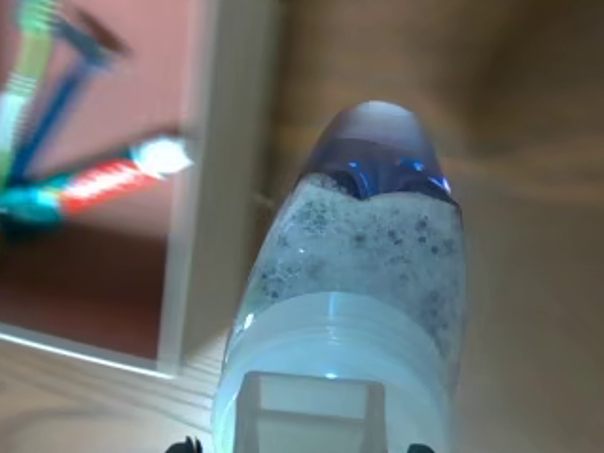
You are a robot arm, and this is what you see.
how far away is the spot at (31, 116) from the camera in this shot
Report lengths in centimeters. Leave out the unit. 38.8
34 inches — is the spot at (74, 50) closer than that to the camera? Yes.
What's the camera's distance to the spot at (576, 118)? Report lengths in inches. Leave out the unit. 12.0
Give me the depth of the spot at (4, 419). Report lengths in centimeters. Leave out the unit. 42.5
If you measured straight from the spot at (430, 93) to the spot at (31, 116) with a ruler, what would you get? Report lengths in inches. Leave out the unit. 9.6
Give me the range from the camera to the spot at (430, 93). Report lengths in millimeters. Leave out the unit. 325
